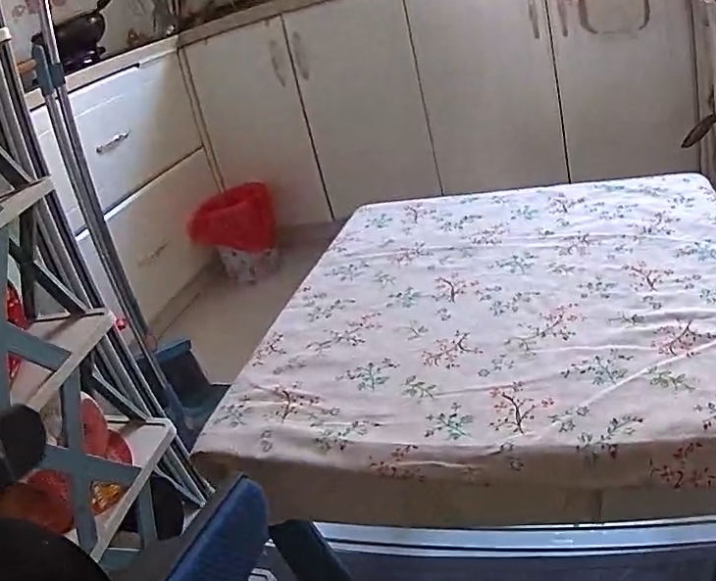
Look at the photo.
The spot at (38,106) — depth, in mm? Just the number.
1273
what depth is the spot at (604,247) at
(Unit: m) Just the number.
0.610
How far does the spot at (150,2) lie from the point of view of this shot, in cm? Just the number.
209.6
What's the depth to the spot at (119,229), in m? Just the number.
1.549
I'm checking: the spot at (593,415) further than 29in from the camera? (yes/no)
no
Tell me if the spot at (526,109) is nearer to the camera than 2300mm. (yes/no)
yes
